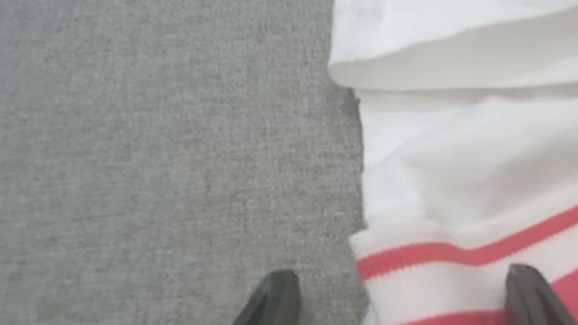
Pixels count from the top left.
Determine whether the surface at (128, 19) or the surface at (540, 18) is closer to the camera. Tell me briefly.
The surface at (540, 18) is the nearer one.

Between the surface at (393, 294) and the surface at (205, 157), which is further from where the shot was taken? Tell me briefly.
The surface at (205, 157) is further.

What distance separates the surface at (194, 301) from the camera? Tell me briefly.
I'd estimate 10.7 centimetres.

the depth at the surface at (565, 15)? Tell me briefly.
The camera is 11.3 centimetres from the surface at (565, 15).

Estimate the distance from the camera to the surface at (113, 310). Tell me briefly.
Estimated at 10.9 centimetres.

